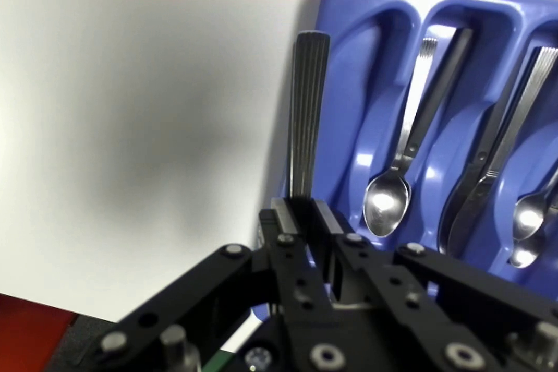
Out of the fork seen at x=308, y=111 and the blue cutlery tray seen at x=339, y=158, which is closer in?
the fork

